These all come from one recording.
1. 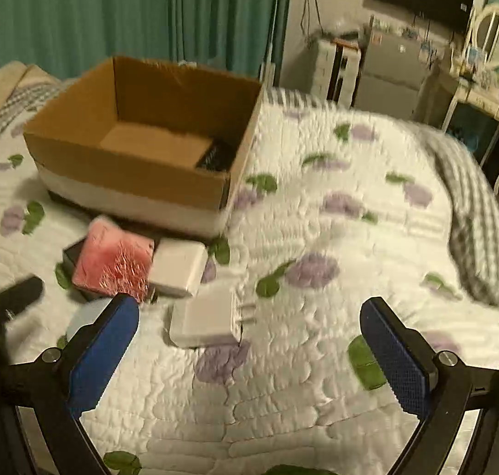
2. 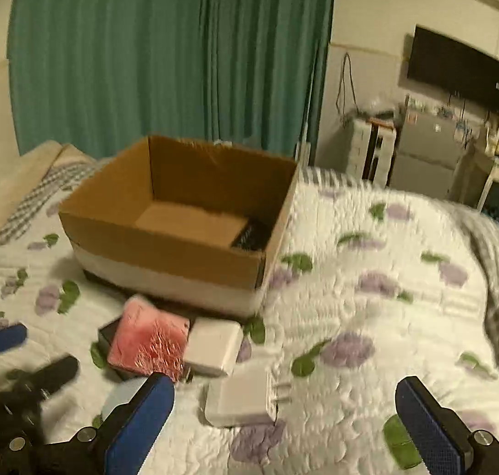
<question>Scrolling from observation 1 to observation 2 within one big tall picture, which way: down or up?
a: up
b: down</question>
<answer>a</answer>
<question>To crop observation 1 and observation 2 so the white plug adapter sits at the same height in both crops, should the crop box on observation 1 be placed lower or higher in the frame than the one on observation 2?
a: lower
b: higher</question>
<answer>b</answer>
